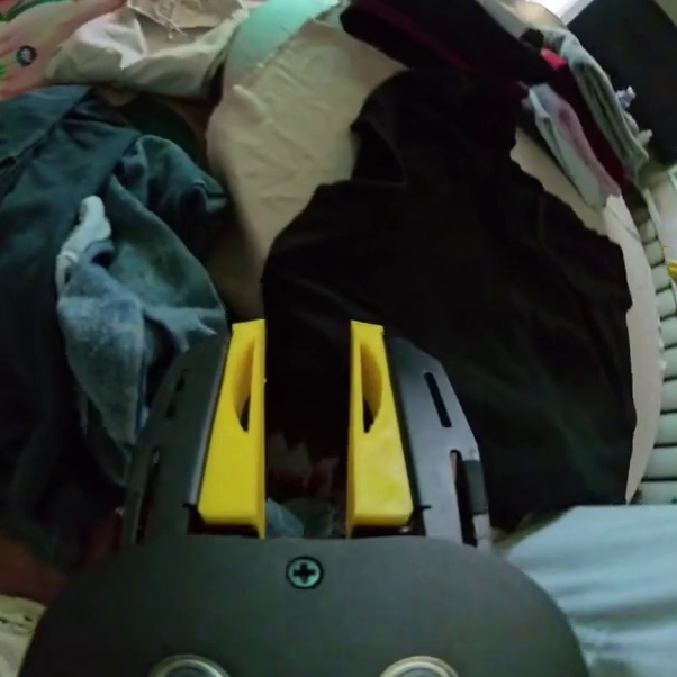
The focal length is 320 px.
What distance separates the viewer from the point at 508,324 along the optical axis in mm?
311

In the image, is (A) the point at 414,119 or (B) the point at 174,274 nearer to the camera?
(B) the point at 174,274

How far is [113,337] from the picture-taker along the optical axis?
0.384 feet

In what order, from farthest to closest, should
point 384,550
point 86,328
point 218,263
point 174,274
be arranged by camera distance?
1. point 218,263
2. point 174,274
3. point 86,328
4. point 384,550

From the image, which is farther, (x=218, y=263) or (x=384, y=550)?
(x=218, y=263)

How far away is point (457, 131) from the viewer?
1.051ft

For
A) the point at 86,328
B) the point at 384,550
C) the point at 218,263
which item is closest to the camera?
the point at 384,550

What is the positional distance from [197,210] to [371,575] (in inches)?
9.25

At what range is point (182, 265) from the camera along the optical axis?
183mm

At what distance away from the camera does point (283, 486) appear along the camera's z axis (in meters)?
0.270

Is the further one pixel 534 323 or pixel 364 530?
pixel 534 323

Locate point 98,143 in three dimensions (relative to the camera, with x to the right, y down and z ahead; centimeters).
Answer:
(-21.2, -17.6, 19.8)

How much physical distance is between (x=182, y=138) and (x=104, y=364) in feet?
1.047

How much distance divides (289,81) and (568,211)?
1.541 ft

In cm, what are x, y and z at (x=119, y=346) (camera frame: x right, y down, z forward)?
(-9.5, 0.4, 11.8)

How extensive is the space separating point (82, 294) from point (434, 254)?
275mm

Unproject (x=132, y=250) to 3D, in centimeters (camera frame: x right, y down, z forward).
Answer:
(-13.9, -6.0, 18.1)

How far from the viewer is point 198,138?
1.008 ft

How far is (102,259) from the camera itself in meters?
0.153

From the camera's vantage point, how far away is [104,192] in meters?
0.178

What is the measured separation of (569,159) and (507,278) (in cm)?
44.4

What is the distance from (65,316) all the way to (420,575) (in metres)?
0.163

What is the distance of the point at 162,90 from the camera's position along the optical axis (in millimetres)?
282
